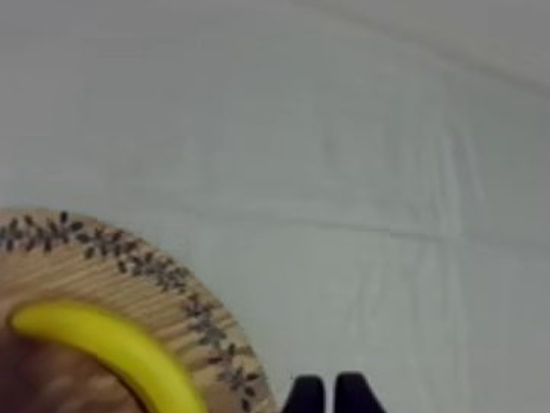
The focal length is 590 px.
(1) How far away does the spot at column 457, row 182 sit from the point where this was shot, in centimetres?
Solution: 55.9 centimetres.
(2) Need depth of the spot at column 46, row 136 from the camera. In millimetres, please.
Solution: 407 millimetres, roughly.
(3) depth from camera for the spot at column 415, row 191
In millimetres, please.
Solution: The spot at column 415, row 191 sits about 530 millimetres away.
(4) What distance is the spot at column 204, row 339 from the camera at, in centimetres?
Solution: It's 39.1 centimetres away.
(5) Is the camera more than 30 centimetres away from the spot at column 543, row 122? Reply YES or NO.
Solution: YES
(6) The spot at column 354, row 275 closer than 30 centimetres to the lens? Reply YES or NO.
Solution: NO
